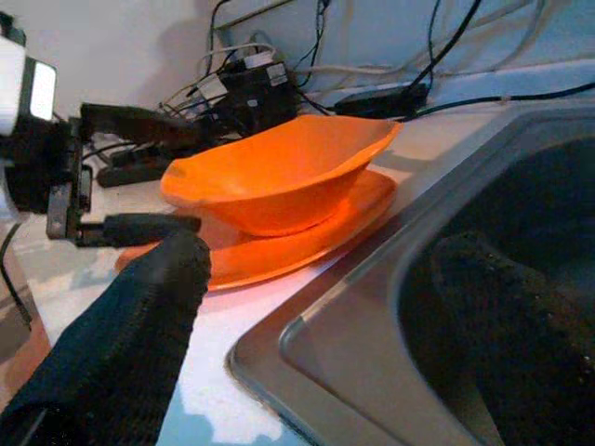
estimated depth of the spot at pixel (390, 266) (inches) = 9
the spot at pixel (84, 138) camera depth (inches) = 9
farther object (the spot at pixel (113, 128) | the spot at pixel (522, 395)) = spot at pixel (113, 128)
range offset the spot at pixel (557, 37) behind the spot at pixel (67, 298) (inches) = 4
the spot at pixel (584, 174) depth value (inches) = 13
